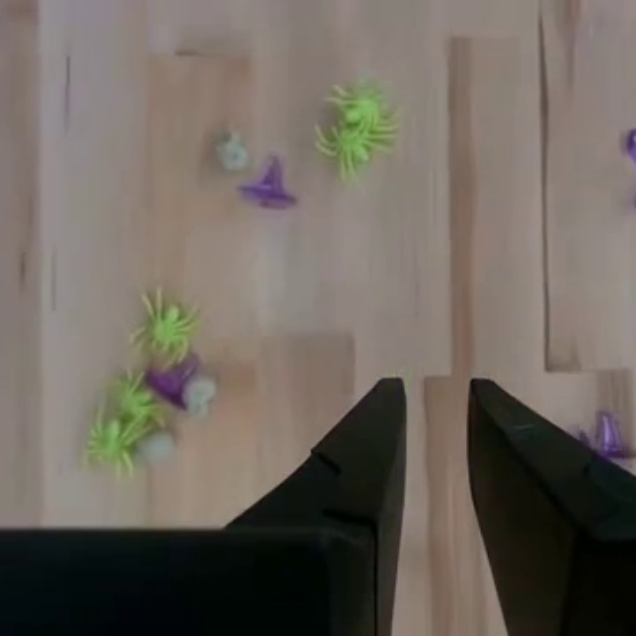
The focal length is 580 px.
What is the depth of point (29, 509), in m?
0.24
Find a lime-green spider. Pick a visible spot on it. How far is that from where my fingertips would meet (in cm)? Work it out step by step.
Where the fingertips would meet: pixel (447, 411), depth ≈ 10.9 cm
Lime-green spider: pixel (166, 333), depth ≈ 24.5 cm
Ahead = object depth − fingertip depth = 24.5 − 10.9 = 13.6 cm
Right of the fingertips ≈ -10.7 cm
Down from the fingertips ≈ -1.0 cm
Straight-line distance = √(ahead² + right² + down²) = √(13.6² + (-10.7)² + (-1.0)²) = 17.3 cm
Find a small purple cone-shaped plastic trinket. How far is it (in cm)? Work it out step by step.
Pixel: (605, 433)
Edges: (597, 419), (622, 458)
Size in the image = √((622 − 597)² + (458 − 419)²) = 46 px
Actual size ≈ 2.2 cm
Distance = focal length × actual size ÷ size in the image = 580 × 2.2 ÷ 46 = 27.7 cm
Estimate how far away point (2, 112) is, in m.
0.24
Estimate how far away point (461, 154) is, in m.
0.26
